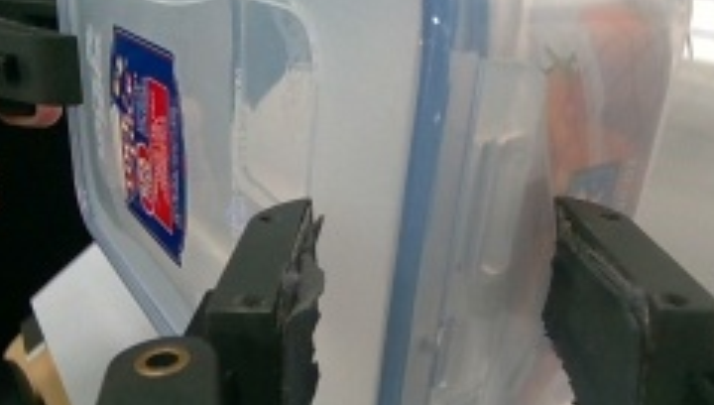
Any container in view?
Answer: Yes
